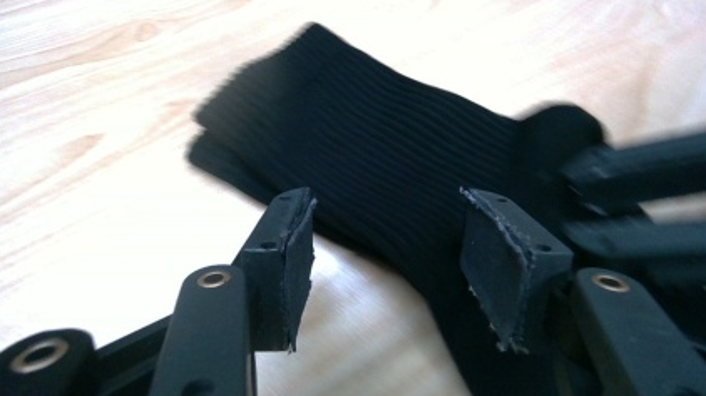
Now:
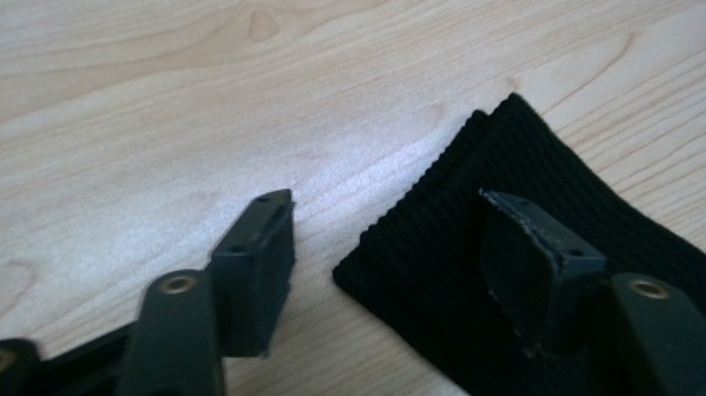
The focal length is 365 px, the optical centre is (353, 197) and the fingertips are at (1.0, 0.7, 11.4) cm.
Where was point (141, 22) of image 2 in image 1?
[54, 40]
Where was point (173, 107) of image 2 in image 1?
[73, 87]
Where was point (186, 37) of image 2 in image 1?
[88, 45]
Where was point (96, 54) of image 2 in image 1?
[17, 62]
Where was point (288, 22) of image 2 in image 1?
[167, 27]
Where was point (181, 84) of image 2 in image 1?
[81, 72]
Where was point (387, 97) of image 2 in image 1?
[238, 61]
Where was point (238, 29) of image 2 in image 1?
[128, 35]
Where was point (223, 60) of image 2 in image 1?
[114, 55]
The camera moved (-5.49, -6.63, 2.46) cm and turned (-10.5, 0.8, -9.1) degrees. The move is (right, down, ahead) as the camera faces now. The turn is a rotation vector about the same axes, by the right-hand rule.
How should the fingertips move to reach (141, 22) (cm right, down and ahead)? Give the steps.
Same point in image 1: (54, 40)
Lens distortion: small
Without the rotation = (54, 40) rotated by (10.5, -0.8, 9.1) degrees = (47, -104)
Parallax in y = -104 - 22 = -126 px
Pixels from centre = -104 - 197 = -301 px
Depth = (focal length × move down - pixels from centre × move ahead) / parallax = (365 × (-6.63) - (-301) × 2.46) / (-126) = (-2419.95 - (-740.46)) / (-126) = -1679.49 / (-126) = 13.3 cm
Right of the camera = (x - centre x) × depth / focal length = (141 - 353) × 13.3 / 365 = -7.7 cm
Down from the camera = (y - centre y) × depth / focal length = (22 - 197) × 13.3 / 365 = -6.4 cm
From the fingertips = (right, down, depth) - fingertips = (-7.7, -6.4, 13.3) - (1.0, 0.7, 11.4) = (-8.7, -7.1, 1.9) cm
Between the fingers? no
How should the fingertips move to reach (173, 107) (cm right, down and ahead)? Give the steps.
Same point in image 1: (73, 87)
Lens distortion: small
Without the rotation = (73, 87) rotated by (10.5, -0.8, 9.1) degrees = (68, -42)
Parallax in y = -42 - 107 = -149 px
Pixels from centre = -42 - 197 = -239 px
Depth = (focal length × move down - pixels from centre × move ahead) / parallax = (365 × (-6.63) - (-239) × 2.46) / (-149) = (-2419.95 - (-587.94)) / (-149) = -1832.01 / (-149) = 12.3 cm
Right of the camera = (x - centre x) × depth / focal length = (173 - 353) × 12.3 / 365 = -6.1 cm
Down from the camera = (y - centre y) × depth / focal length = (107 - 197) × 12.3 / 365 = -3.0 cm
From the fingertips = (right, down, depth) - fingertips = (-6.1, -3.0, 12.3) - (1.0, 0.7, 11.4) = (-7.1, -3.7, 0.9) cm
Between the fingers? no
